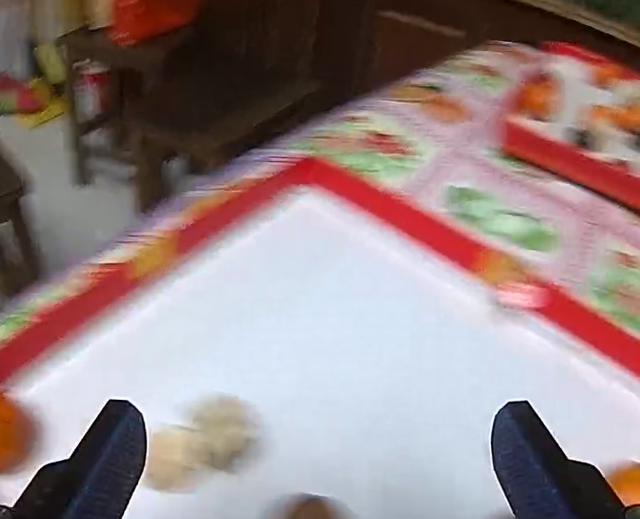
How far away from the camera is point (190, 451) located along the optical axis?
195mm

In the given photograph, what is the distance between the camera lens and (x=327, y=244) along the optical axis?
31.8 cm

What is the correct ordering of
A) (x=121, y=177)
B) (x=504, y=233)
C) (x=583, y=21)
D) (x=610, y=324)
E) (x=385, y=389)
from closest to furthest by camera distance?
1. (x=385, y=389)
2. (x=610, y=324)
3. (x=504, y=233)
4. (x=583, y=21)
5. (x=121, y=177)

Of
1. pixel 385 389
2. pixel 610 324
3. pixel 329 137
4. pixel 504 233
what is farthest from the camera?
pixel 329 137

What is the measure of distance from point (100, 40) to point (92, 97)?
0.396 metres

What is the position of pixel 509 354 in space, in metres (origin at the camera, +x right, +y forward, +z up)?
(0.099, 0.276, -0.050)

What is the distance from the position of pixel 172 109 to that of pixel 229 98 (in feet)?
0.450

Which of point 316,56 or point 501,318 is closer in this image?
point 501,318

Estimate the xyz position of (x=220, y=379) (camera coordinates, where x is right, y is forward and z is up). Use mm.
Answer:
(-44, 239, -53)

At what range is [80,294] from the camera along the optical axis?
227 millimetres

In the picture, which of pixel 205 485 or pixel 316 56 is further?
pixel 316 56

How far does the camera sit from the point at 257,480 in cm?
20.6

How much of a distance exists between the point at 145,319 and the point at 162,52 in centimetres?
118.2

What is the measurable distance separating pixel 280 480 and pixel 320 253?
139 millimetres

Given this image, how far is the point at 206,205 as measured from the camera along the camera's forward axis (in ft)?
0.932

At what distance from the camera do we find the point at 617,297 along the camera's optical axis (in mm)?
331

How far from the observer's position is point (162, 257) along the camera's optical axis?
265 millimetres

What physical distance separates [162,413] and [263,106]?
1.038m

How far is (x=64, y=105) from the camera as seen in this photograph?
192.6 centimetres

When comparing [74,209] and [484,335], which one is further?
[74,209]

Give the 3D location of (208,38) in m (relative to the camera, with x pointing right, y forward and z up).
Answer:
(-0.310, 1.436, 0.617)

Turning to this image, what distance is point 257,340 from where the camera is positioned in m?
0.259

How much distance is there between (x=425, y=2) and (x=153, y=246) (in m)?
1.254
